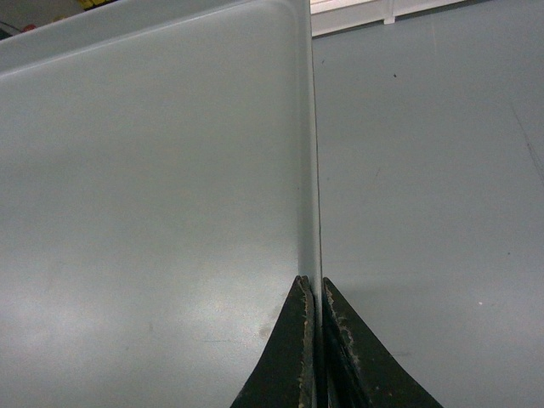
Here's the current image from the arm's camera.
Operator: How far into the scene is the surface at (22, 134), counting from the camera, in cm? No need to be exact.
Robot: Estimated at 19 centimeters.
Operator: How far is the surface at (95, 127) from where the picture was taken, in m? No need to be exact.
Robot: 0.17 meters, roughly.
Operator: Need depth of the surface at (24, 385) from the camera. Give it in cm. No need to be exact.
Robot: Depth: 12 centimeters.
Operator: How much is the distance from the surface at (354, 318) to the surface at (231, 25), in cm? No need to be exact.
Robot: approx 16 centimeters
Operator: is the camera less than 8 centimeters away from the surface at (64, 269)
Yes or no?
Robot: no
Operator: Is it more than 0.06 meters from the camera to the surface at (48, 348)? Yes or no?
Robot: yes
